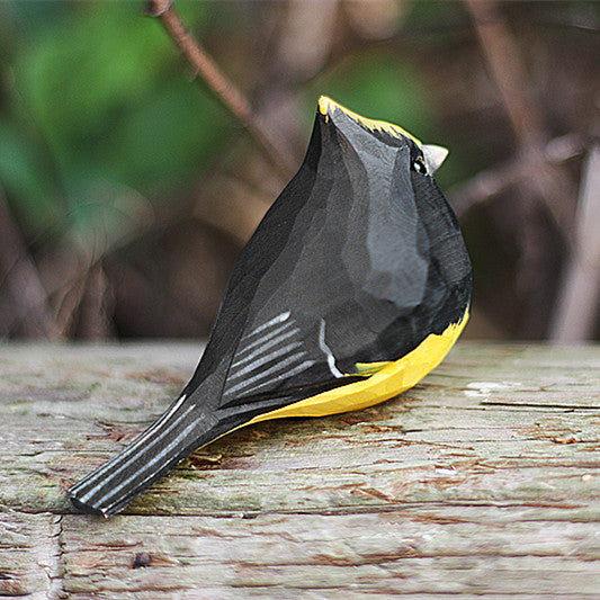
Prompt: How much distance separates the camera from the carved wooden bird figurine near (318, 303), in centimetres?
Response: 19.7

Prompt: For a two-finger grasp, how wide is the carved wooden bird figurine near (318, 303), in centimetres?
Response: 4.4

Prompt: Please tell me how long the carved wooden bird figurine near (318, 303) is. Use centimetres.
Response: 10.0

